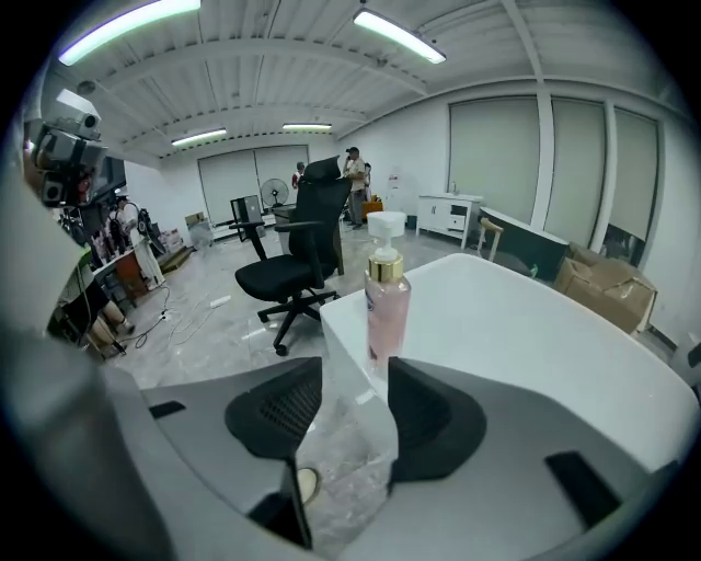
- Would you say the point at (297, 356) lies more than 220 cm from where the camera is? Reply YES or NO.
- NO
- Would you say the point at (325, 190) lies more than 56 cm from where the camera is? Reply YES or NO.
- YES
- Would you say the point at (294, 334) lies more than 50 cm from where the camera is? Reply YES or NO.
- YES
